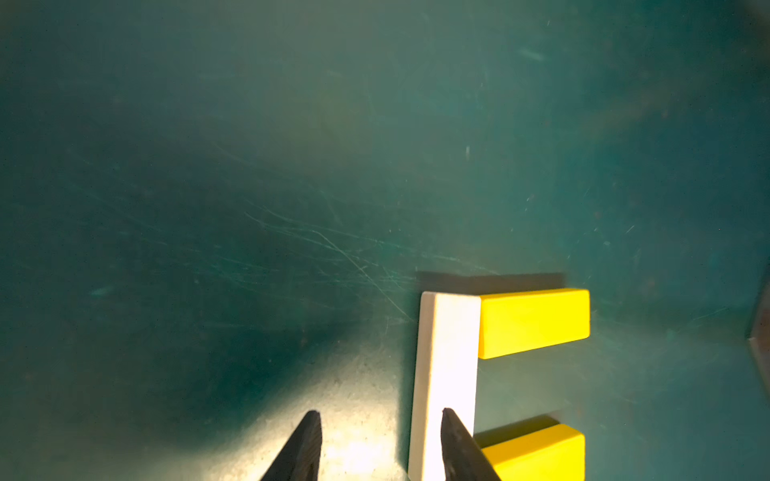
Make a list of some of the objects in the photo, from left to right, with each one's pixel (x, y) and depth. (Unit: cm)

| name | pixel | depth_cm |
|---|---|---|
| white rectangular block | [448, 326] | 12.1 |
| yellow rectangular block | [510, 323] | 13.9 |
| yellow rectangular block | [557, 453] | 15.7 |

